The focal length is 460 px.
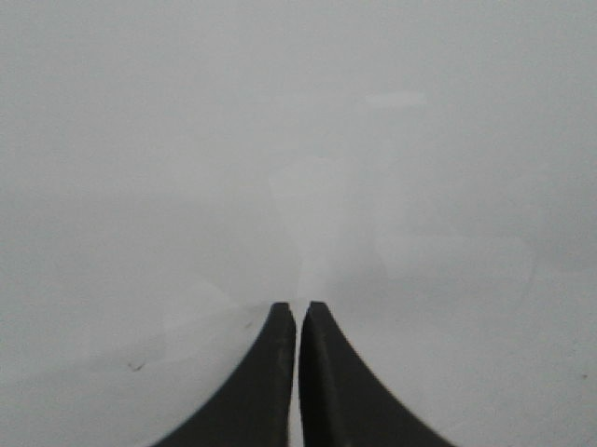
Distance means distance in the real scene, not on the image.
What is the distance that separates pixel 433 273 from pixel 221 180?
0.258ft

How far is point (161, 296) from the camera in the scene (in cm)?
14.1

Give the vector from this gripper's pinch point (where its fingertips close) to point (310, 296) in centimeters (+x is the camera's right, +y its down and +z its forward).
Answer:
(0.4, -0.3, 3.6)

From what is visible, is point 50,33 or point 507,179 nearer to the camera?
point 50,33

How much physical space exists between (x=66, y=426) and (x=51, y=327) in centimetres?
3.0

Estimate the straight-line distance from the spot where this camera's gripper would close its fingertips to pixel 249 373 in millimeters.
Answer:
38

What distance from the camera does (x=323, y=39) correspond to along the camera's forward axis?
0.474 ft

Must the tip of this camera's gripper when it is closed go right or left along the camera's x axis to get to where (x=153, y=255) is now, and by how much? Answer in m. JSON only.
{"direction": "left", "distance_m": 0.044}

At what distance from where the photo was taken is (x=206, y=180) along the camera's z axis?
0.463 ft

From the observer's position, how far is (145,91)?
13.4 cm

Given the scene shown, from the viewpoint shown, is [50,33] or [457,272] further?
[457,272]

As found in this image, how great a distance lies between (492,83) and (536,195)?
0.140 feet

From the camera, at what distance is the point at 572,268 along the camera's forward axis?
0.554ft

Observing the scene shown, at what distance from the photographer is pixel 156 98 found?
0.135 m

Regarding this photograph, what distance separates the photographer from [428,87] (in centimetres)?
15.4

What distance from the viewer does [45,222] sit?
13.1 centimetres

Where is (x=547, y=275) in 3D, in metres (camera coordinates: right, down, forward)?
(0.090, 0.025, 0.168)

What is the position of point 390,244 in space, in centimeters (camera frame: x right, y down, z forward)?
(3.1, 1.3, 15.7)

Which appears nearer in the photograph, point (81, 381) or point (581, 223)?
point (81, 381)

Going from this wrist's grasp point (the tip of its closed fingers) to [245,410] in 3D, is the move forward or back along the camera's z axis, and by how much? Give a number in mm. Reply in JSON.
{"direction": "back", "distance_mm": 48}

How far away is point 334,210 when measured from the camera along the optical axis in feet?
0.499

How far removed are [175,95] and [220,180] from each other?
0.093ft

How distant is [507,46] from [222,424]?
15.2 centimetres

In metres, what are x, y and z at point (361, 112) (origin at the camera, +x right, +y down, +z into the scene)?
(0.020, -0.030, 0.150)

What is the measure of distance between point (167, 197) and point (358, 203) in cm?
6.2
